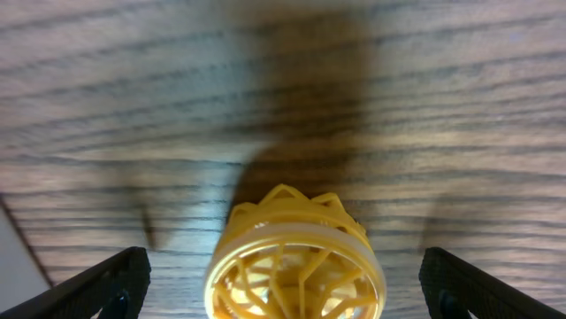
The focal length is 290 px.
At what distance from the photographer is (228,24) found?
0.240 feet

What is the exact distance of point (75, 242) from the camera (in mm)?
102

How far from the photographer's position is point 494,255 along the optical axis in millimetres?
102

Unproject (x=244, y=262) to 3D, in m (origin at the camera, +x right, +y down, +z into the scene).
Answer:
(-0.009, 0.027, 0.074)

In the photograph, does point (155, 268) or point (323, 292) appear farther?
point (155, 268)

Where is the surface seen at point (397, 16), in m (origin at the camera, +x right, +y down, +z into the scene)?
(0.030, -0.036, 0.072)

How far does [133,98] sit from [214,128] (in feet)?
0.078

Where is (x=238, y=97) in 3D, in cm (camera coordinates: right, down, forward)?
(-1.2, -1.7, 8.1)

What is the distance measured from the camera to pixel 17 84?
3.14 inches

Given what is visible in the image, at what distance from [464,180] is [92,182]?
0.119m

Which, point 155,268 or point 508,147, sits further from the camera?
point 155,268

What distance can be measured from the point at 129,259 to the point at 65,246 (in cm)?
3.8

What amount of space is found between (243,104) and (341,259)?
0.050m

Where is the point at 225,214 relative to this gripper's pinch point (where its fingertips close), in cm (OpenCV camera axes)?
(-1.8, -1.6, 0.2)

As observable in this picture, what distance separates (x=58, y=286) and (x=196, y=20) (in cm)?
7.2

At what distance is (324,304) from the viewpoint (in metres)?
0.072

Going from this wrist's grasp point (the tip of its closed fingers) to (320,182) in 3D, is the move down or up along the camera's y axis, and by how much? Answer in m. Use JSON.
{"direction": "up", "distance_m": 0.027}

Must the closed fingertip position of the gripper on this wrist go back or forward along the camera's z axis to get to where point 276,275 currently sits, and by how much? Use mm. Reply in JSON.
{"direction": "back", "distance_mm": 21}

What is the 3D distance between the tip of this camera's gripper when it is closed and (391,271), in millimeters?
43

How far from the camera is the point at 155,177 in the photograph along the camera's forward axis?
3.59 inches

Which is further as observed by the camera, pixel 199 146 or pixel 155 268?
pixel 155 268

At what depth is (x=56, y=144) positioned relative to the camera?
87mm

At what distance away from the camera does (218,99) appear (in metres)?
0.081

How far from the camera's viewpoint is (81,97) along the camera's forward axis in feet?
0.266
